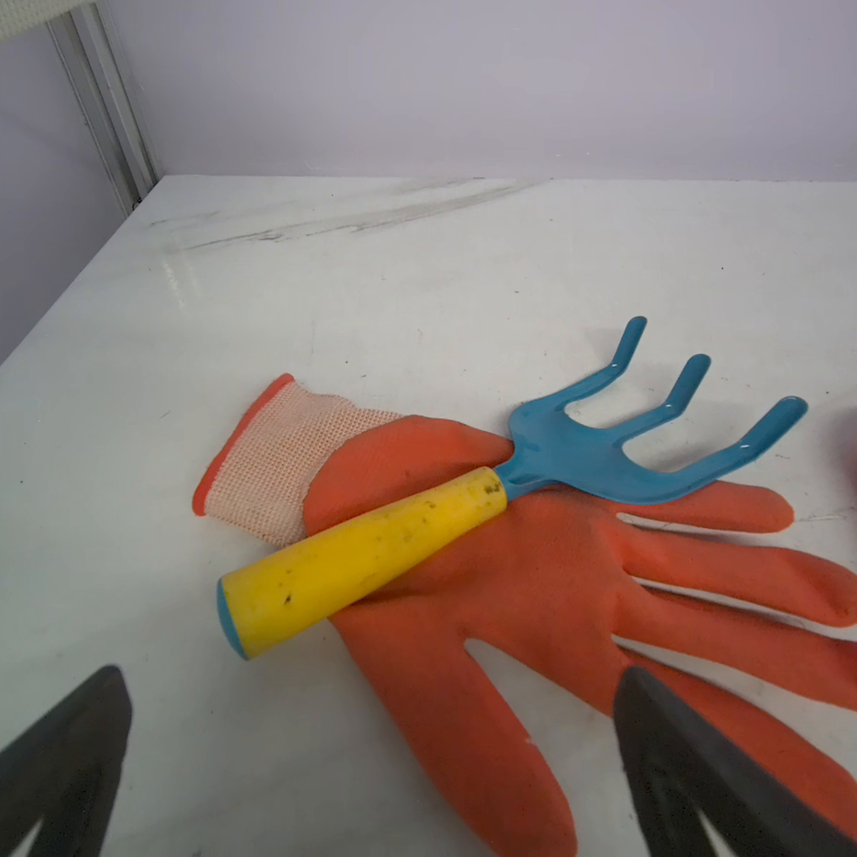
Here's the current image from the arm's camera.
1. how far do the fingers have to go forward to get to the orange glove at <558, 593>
approximately 0.050 m
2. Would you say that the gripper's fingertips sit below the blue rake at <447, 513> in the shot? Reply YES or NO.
YES
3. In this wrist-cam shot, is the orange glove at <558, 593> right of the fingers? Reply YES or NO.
YES
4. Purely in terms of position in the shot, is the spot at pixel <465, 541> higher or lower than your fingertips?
higher
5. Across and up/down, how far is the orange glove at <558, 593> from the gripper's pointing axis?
right 0.056 m / down 0.025 m
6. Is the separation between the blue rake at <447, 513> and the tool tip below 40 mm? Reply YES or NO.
NO
